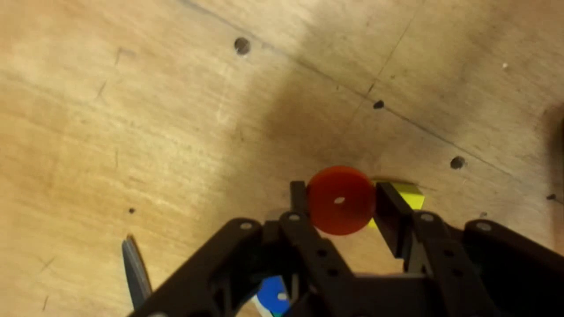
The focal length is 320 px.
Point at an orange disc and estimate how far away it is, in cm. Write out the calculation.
Pixel: (341, 192)
Endpoints: (341, 166), (341, 234)
Size in pixels = 234 - 166 = 68 px
True size ≈ 3.7 cm
Distance = focal length * true size / size in pixels = 320 * 3.7 / 68 = 17.4 cm
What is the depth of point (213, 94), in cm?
19.1
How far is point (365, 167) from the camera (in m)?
0.211
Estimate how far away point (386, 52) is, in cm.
18.3
